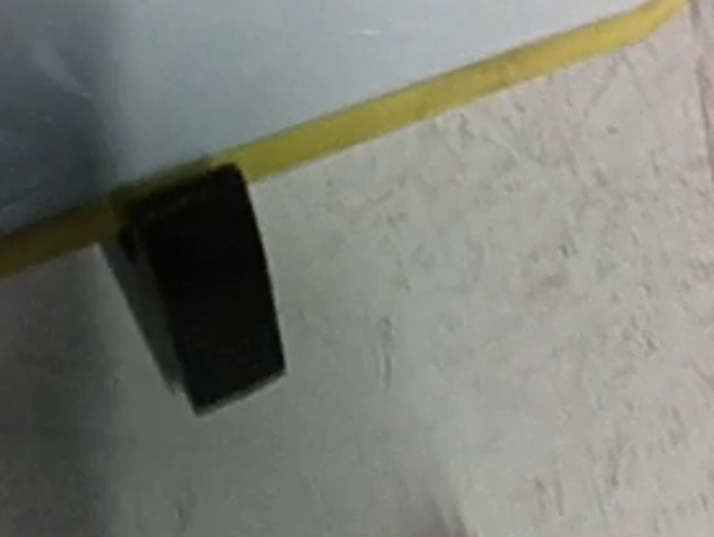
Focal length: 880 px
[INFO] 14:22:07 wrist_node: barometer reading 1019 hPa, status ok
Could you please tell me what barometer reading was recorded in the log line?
The barometer reading was 1019 hPa.

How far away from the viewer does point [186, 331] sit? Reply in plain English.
The range from the camera to point [186, 331] is 9.9 cm.

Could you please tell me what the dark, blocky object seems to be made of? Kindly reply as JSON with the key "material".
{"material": "probably plastic"}

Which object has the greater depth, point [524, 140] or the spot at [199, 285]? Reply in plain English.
When point [524, 140] and the spot at [199, 285] are compared by camera distance, the farther is point [524, 140].

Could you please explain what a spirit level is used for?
A spirit level is used to check whether a surface is perfectly horizontal or vertical.

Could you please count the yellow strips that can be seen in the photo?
There is one yellow strip in the photo.

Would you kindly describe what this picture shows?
A black, blocky object sits against a slanting yellow strip that separates a smooth, bluish-grey surface from a pale, marked one.

